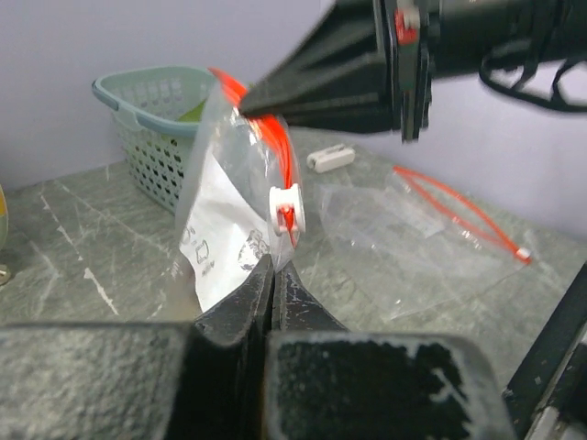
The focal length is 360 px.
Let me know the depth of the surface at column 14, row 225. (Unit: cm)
~52.0 cm
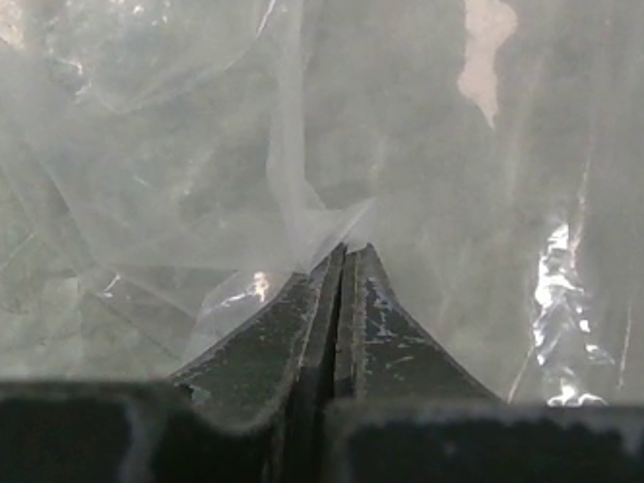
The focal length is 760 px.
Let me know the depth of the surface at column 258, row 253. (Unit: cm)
~17.3 cm
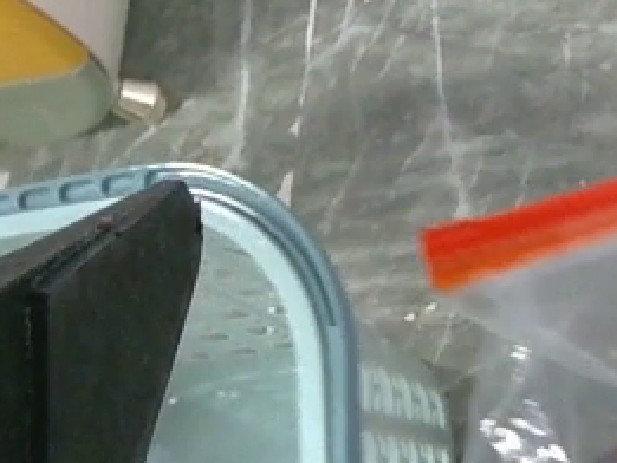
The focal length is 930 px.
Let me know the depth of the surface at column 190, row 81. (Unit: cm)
~51.7 cm
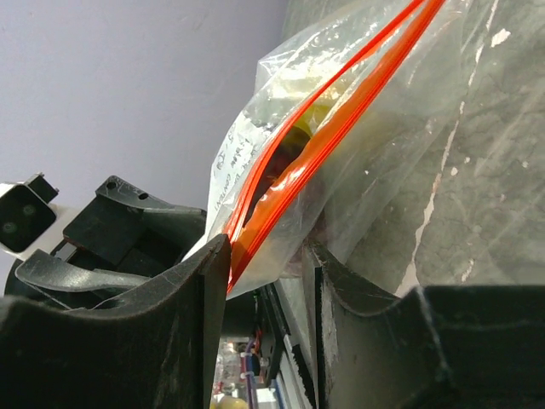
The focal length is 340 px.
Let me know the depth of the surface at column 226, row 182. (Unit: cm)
~19.3 cm
